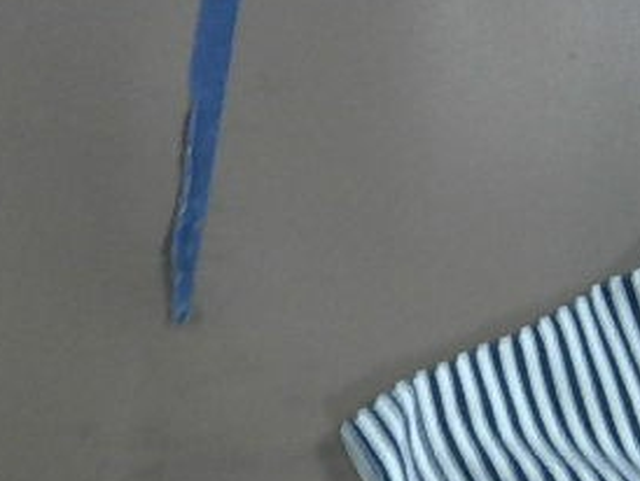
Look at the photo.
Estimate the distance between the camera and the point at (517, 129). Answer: 29.6 cm
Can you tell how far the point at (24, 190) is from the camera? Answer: 27.0 cm
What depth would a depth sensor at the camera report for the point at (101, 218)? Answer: 27.3 cm
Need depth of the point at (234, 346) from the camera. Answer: 27.4 cm
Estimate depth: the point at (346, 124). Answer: 28.7 cm
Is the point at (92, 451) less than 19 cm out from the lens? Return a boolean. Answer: False
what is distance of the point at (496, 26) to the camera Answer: 29.9 cm
